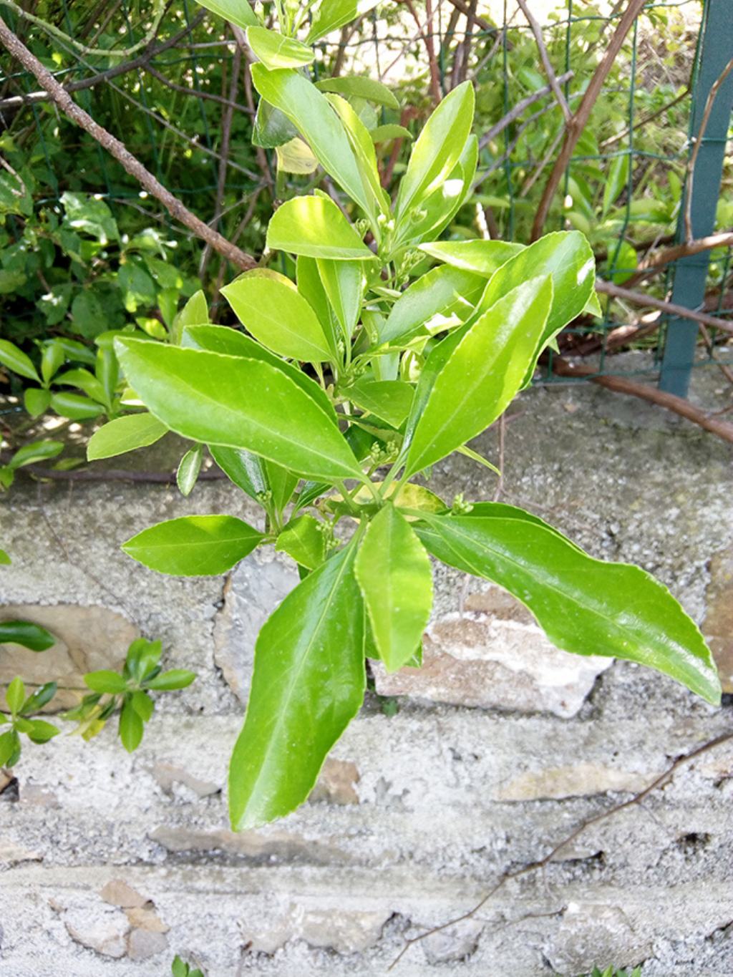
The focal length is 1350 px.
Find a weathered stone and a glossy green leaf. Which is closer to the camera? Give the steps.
Weathered stone: at (494, 661), depth ≈ 82.0 cm
Glossy green leaf: at (578, 594), depth ≈ 42.5 cm
Depths: 42.5 < 82.0
Closer: glossy green leaf
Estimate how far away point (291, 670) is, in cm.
43.6
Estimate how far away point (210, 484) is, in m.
0.79
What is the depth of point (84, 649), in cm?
83.6
